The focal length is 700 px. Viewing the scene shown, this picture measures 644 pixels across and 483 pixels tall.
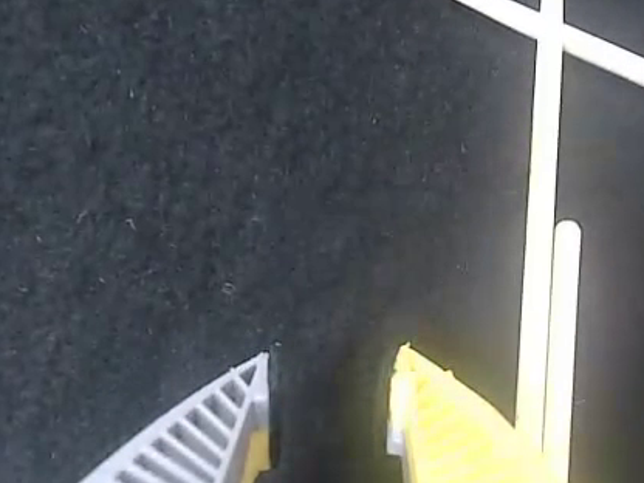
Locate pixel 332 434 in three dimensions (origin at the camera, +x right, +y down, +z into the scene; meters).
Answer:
(0.002, 0.040, 0.145)

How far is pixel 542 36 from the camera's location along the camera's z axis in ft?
0.553

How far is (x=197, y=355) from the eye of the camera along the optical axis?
0.149 metres

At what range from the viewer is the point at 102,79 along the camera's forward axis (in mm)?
166

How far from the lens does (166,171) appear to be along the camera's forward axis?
160mm

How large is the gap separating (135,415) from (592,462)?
95 mm

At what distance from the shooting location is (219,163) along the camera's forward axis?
16.1 cm

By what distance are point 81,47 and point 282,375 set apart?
89 mm

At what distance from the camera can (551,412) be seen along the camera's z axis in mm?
146

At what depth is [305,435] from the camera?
145 mm

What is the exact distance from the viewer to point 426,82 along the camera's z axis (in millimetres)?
167

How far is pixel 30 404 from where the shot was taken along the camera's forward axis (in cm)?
14.5

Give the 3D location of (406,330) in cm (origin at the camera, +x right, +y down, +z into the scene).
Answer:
(1.8, 1.9, 15.1)

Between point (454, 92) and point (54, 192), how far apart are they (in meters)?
0.093

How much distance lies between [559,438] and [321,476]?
51 mm

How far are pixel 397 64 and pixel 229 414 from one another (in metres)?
0.095

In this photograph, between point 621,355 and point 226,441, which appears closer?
point 226,441

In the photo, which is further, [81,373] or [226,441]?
[81,373]

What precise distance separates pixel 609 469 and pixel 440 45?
10.3cm

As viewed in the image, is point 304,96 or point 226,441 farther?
point 304,96

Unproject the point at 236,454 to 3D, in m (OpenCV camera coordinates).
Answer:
(-0.013, 0.032, 0.104)
